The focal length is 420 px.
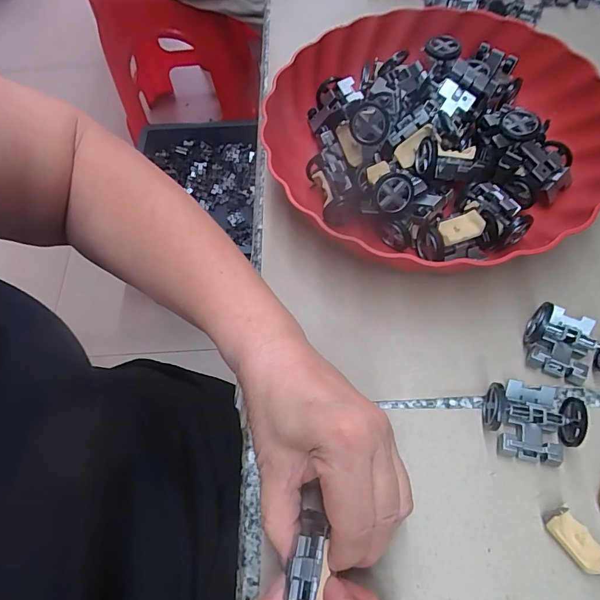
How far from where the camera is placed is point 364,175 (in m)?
0.319

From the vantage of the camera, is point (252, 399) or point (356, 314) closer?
point (252, 399)

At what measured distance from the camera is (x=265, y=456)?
20.9cm

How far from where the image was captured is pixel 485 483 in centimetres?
23.5

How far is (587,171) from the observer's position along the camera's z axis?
0.997ft

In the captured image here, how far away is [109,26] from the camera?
48.03 inches

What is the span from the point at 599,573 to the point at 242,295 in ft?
0.771

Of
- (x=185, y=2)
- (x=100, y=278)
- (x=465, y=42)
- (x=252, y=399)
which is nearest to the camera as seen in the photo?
(x=252, y=399)

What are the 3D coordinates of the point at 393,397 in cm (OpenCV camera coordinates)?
(5.9, 6.2, 26.2)

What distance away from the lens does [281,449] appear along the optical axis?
203 millimetres

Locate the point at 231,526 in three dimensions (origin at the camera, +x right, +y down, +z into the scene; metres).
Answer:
(-0.058, 0.193, 0.349)

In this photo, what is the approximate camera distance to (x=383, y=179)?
277 millimetres

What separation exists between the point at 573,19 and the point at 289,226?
37.9 centimetres

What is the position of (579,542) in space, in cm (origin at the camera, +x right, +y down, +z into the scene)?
(14.7, 12.8, 21.3)

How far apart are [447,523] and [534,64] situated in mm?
360

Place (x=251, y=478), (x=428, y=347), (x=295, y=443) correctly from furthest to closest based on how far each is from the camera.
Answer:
(x=428, y=347) → (x=251, y=478) → (x=295, y=443)

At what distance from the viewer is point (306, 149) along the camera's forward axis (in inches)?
14.19

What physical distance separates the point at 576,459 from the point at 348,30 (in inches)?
14.39

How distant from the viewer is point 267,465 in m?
0.208

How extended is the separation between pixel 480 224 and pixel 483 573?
211mm

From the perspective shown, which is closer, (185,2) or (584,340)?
(584,340)

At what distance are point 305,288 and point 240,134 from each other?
0.980 meters

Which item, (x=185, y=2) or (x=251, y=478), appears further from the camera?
(x=185, y=2)
